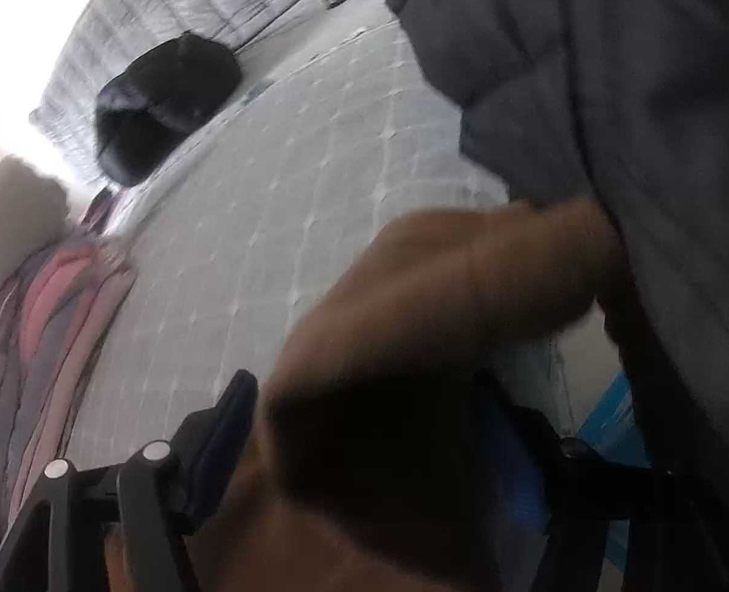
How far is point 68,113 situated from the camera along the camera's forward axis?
1.21m

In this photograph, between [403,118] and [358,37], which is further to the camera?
[358,37]

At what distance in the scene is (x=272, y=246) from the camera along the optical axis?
1.039 ft

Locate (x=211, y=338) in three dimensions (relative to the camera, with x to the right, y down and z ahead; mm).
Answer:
(-130, 37, 302)

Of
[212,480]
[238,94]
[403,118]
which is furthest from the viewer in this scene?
[238,94]

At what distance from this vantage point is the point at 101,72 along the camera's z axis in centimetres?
107.6

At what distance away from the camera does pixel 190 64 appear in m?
0.70

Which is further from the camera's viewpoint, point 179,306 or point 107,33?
point 107,33

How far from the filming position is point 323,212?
0.977 feet

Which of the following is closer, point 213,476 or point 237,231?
point 213,476

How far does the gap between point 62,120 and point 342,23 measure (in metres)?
1.60

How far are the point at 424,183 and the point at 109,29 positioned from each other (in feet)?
5.15

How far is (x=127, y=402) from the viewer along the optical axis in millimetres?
350

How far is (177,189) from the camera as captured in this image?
2.007 ft

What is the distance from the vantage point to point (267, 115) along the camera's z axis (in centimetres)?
51.8

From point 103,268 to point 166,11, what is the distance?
109.7 centimetres

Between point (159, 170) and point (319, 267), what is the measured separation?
0.79 metres

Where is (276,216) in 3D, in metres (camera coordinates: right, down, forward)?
(-0.082, -0.074, 0.339)

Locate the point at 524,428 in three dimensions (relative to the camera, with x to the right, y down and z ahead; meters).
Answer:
(0.037, 0.031, 0.078)

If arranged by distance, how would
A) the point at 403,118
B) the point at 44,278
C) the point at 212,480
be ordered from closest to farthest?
the point at 212,480 < the point at 403,118 < the point at 44,278

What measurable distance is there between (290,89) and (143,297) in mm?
385

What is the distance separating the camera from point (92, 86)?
1118 millimetres

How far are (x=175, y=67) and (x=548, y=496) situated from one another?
0.99m
